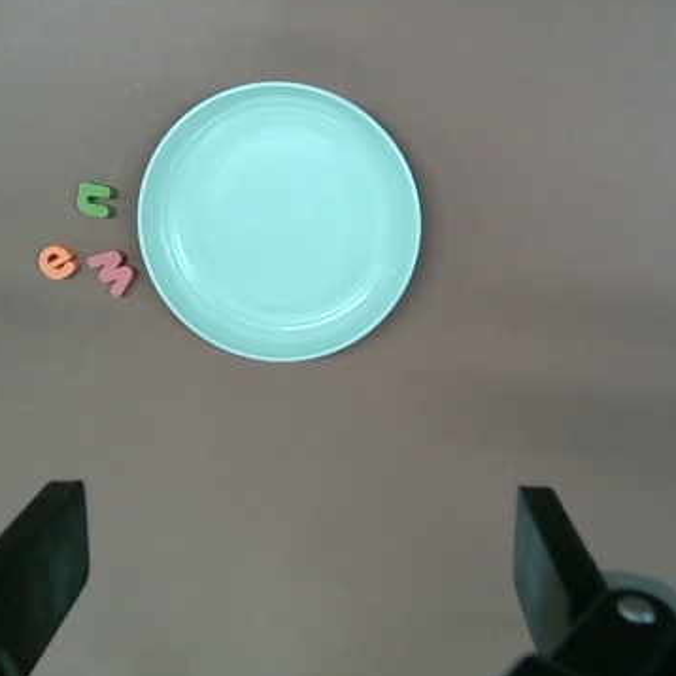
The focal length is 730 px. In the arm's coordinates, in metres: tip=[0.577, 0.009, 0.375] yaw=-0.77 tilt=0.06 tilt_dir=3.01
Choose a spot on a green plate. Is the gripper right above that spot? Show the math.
Green plate: at (278, 206)
Going straight down, the gripper lands at: (359, 242)
Error right in the picture ≈ -0.058 m
Error up in the picture ≈ 0.026 m
Picture right, in the arm's axes = (cos(yaw), sin(yaw)) = (cos(-0.77), sin(-0.77)) = (0.718, -0.696)
Picture up, in the arm's axes = (-sin(yaw), cos(yaw)) = (0.696, 0.718)
Move = error right × picture right + error up × picture up = -0.058 × (0.718, -0.696) + 0.026 × (0.696, 0.718) = (-0.024, 0.059) m
Goal = tip + move = (0.577, 0.009) + (-0.024, 0.059) = (0.553, 0.068) m
Distance to move = √((-0.024)² + 0.059²) = 0.064 m
Lined up (within 0.02 m)? 0.064 ≥ 0.02, so no
